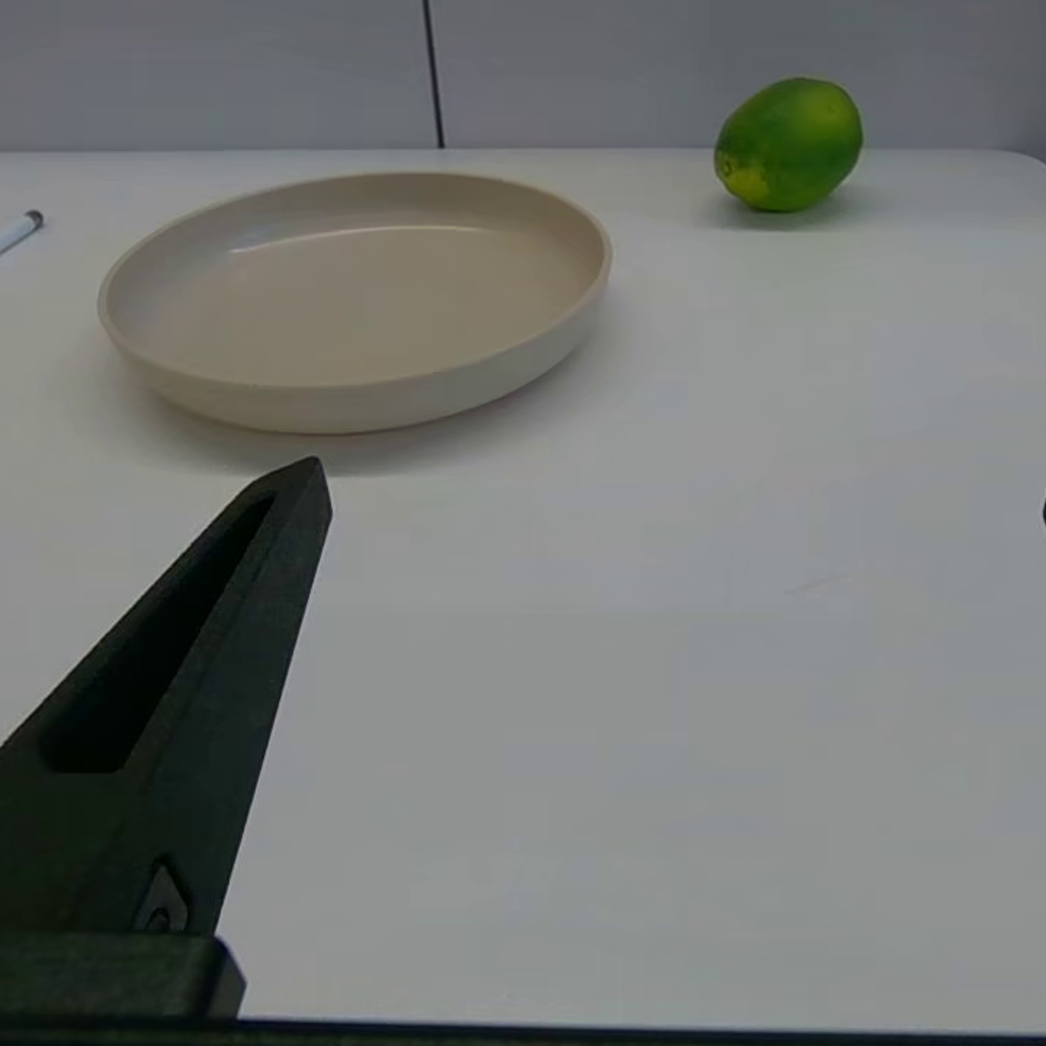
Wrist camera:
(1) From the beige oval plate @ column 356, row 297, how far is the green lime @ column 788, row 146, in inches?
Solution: 8.6
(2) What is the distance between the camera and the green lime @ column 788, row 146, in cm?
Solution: 45.4
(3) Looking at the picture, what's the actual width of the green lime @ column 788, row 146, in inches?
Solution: 2.9
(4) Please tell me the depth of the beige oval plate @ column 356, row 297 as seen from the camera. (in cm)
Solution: 41.1
